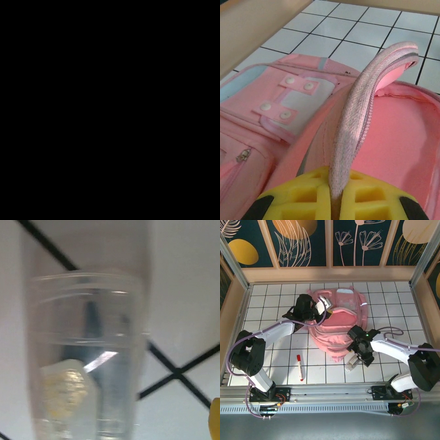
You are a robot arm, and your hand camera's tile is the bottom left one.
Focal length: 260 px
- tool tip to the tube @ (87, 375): 0.02 m.
